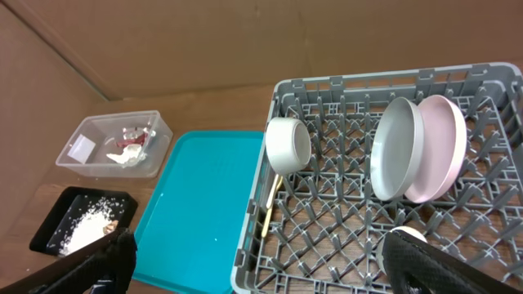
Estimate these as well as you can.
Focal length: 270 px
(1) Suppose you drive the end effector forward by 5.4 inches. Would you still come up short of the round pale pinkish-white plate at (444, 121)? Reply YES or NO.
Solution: YES
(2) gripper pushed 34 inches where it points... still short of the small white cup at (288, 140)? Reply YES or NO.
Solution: NO
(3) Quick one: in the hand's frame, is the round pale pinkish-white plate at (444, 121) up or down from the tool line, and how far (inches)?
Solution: down: 2.6 inches
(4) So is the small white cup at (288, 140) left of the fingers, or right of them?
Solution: right
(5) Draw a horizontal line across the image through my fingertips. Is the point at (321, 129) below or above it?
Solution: above
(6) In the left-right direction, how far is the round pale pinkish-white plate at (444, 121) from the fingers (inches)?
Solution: right: 11.4 inches
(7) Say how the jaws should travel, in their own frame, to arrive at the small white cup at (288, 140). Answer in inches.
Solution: right: 1.9 inches, down: 4.6 inches, forward: 14.4 inches
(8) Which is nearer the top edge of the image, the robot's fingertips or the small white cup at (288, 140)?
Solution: the small white cup at (288, 140)
